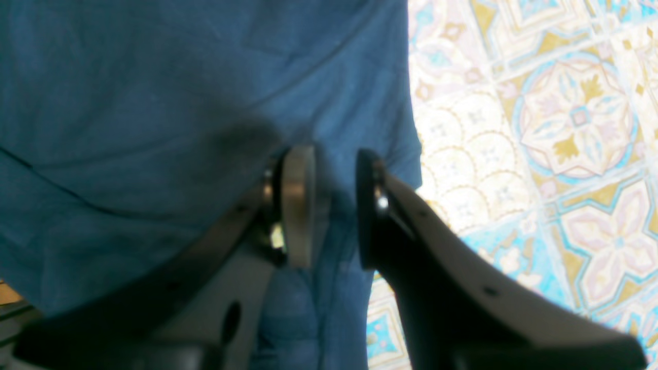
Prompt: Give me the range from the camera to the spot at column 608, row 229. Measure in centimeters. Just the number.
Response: 19

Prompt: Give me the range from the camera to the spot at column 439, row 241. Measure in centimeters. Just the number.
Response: 7

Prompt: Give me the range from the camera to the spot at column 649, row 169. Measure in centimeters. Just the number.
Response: 19

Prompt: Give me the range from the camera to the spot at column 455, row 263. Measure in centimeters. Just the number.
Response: 6

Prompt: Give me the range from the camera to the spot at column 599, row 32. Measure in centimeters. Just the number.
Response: 19

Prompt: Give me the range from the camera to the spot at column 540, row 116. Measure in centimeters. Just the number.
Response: 19

